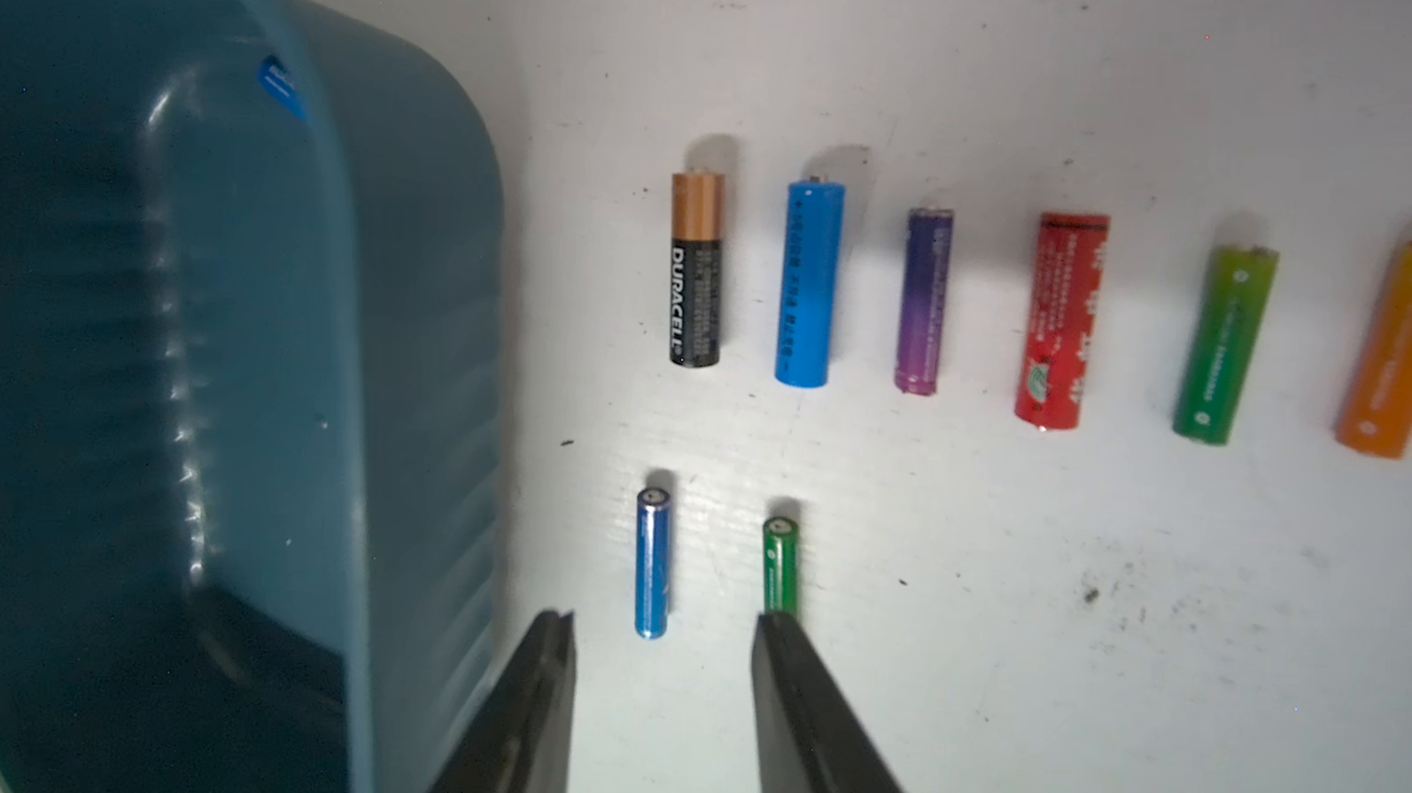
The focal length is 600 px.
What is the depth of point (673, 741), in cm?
19.9
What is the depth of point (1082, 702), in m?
0.164
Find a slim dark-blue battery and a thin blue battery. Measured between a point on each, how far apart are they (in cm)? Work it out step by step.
Slim dark-blue battery: pixel (650, 502), depth ≈ 17.6 cm
Thin blue battery: pixel (816, 200), depth ≈ 14.4 cm
Difference across the image ≈ 8.7 cm
Depth difference = 17.6 − 14.4 = 3.2 cm
Total distance = √(difference across the image² + depth difference²) = √(8.7² + 3.2²) = 9.3 cm
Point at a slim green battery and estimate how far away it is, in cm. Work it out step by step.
Position in the image: (1241, 266)
Edges: (1198, 440), (1247, 247)
Size in pixels = √((1247 − 1198)² + (440 − 247)²) = 199 px
Actual size ≈ 4.2 cm
Depth = focal length × actual size / size in pixels = 600 × 4.2 / 199 = 12.7 cm
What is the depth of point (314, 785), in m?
0.197
